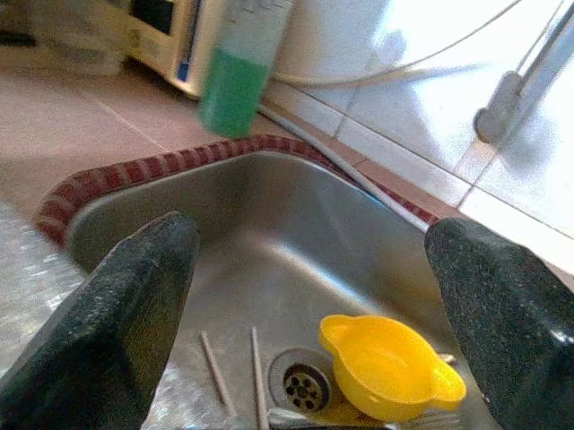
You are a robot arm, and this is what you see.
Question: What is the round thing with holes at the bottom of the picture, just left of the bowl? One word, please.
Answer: Drain

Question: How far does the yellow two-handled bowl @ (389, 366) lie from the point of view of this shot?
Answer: 34.8cm

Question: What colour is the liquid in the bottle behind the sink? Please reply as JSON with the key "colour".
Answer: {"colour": "green"}

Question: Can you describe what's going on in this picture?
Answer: This is a close view of a metal sink set into a counter, with a bowl, some thin sticks and what look like utensils lying in it. A bottle and other items stand on the counter behind, next to a white tiled wall. Two dark gripper fingers reach in from the sides of the picture.

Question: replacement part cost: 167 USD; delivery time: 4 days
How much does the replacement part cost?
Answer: The replacement part costs 167 USD.

